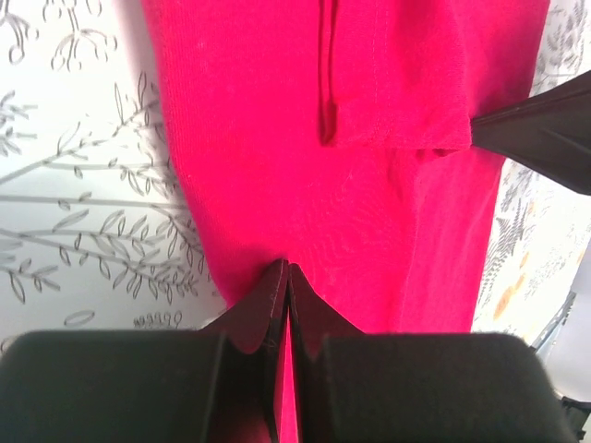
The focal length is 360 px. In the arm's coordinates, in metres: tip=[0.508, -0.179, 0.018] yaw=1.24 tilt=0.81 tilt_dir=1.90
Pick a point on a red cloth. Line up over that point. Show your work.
Red cloth: pixel (323, 154)
Going straight down, the gripper lands at: (278, 264)
Gap right in the picture ≈ 0.020 m
Gap up in the picture ≈ 0.044 m
Picture right, in the arm's axes = (cos(yaw), sin(yaw)) = (cos(1.24), sin(1.24)) = (0.325, 0.946)
Picture up, in the arm's axes = (-sin(yaw), cos(yaw)) = (-0.946, 0.325)
Move = gap right × picture right + gap up × picture up = 0.020 × (0.325, 0.946) + 0.044 × (-0.946, 0.325) = (-0.035, 0.033) m
New position = tip + move = (0.508, -0.179) + (-0.035, 0.033) = (0.473, -0.146) m
Length of the move = √((-0.035)² + 0.033²) = 0.048 m
Lined up before the move (within 0.02 m)? 0.048 ≥ 0.02, so no
